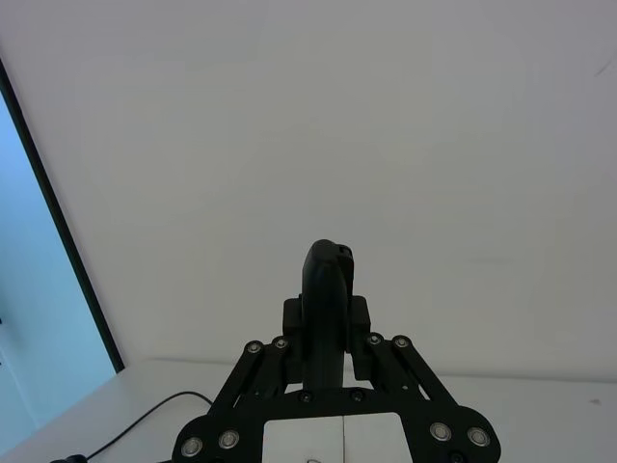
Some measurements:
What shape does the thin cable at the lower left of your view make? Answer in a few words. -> A gentle curved arc
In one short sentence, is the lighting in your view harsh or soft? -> The lighting is soft and fairly dim.
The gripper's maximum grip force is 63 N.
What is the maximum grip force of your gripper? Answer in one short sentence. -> My gripper's maximum grip force is 63 N.
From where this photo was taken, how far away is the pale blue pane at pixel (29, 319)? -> Approx. 97.7 centimetres
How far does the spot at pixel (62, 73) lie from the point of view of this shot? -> Approx. 62.8 centimetres
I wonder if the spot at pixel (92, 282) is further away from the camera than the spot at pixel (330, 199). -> Yes
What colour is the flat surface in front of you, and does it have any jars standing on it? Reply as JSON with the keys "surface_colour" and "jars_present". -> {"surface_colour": "white", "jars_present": false}
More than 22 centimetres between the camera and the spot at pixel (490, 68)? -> Yes
